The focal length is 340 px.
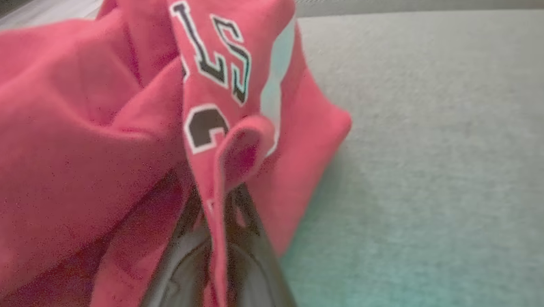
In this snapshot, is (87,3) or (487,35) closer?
(487,35)

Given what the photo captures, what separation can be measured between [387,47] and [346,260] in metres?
0.164

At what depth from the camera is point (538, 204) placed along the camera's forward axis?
132mm

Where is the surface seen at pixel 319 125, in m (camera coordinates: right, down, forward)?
(0.018, -0.011, 0.135)

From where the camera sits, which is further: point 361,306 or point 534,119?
point 534,119

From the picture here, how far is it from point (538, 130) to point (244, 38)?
0.453ft

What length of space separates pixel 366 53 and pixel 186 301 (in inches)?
8.17

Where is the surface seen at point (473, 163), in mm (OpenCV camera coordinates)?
(80, 4, 149)

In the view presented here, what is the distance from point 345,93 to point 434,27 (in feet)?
0.367

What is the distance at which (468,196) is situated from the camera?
13.7 cm

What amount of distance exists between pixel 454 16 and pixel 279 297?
0.285 metres

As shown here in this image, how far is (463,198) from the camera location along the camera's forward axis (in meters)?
0.137

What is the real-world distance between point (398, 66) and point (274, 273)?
0.586ft

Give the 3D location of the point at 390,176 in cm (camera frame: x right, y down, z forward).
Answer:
(4.7, 1.0, 14.7)

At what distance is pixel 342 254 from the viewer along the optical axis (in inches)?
4.86

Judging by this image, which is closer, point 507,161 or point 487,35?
point 507,161

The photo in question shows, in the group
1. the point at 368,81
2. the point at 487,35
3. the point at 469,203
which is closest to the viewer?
the point at 469,203

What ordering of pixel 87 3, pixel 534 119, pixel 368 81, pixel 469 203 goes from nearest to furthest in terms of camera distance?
pixel 469 203
pixel 534 119
pixel 368 81
pixel 87 3

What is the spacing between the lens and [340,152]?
15.9 cm

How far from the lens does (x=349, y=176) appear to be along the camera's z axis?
0.149 metres

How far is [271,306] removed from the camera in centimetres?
6.1

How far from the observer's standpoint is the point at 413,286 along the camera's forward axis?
0.114m

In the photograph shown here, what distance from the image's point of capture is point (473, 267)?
0.384 ft
